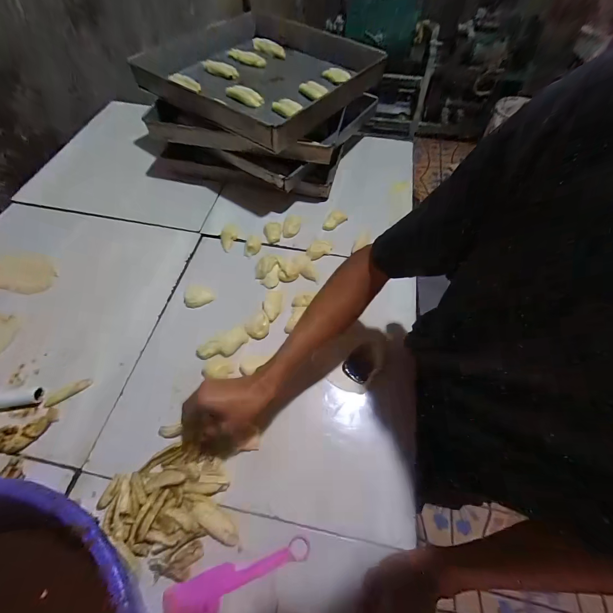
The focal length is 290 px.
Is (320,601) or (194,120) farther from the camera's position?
(194,120)

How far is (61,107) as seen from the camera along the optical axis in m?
0.857

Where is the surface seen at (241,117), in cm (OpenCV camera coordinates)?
(-13.3, -38.5, 60.0)

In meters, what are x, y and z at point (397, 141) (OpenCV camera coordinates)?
(0.293, -0.533, 0.952)

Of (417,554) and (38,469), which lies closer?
(417,554)

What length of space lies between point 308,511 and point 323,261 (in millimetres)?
458

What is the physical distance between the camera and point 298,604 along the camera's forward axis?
14.07 inches

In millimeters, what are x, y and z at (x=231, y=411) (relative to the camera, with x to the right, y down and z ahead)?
(-99, 138, 387)

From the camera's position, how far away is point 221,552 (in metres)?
0.388

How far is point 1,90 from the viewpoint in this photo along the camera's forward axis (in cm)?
77.4

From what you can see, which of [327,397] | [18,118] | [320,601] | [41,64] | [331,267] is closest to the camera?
[320,601]

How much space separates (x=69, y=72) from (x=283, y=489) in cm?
112.1

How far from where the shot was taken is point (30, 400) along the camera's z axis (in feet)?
1.585

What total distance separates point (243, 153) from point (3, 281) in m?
0.590

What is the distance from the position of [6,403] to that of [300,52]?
3.591 feet

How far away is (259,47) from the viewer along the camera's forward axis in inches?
34.75

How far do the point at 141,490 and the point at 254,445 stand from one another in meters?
0.168

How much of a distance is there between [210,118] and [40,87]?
0.565 meters

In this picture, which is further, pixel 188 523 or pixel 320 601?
pixel 188 523

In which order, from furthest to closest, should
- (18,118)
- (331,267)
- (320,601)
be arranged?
(18,118) → (331,267) → (320,601)

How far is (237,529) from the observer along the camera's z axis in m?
0.400

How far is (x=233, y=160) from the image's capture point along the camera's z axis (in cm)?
71.0

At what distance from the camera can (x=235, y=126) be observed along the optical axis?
2.053 ft
